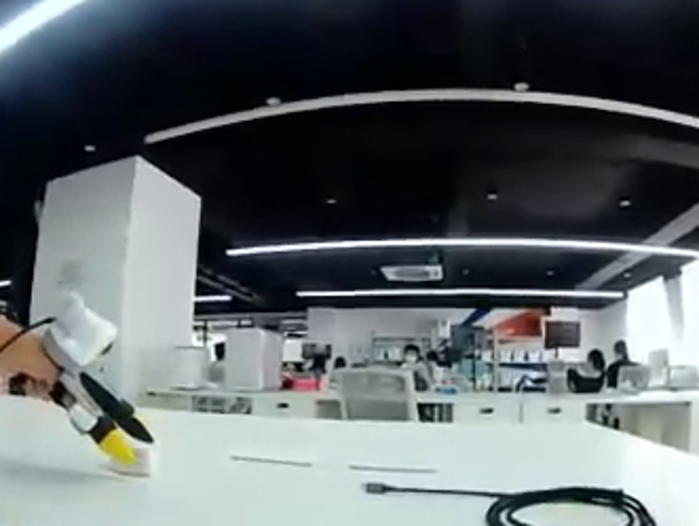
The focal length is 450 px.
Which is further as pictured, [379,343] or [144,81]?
[379,343]

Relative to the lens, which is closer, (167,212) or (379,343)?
(167,212)

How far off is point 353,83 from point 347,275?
3.089 metres

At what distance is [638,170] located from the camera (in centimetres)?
359.7

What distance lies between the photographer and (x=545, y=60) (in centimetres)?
260.7

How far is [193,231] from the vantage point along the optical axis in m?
3.995

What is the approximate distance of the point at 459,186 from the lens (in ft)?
14.215

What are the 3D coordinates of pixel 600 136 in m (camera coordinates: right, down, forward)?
(2.138, -1.165, 3.267)

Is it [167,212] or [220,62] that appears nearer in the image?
[220,62]

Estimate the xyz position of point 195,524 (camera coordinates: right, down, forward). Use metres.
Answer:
(-0.122, 0.211, 0.302)

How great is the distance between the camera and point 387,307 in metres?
5.793

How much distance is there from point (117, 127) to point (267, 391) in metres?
2.383

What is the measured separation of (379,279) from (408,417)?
365.0cm

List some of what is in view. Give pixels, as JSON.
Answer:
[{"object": "coiled cable", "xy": [571, 516]}]

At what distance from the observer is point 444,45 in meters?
2.614

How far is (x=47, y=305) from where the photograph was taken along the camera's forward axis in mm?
3065

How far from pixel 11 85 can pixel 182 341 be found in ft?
8.513

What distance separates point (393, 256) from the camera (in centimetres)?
559.6
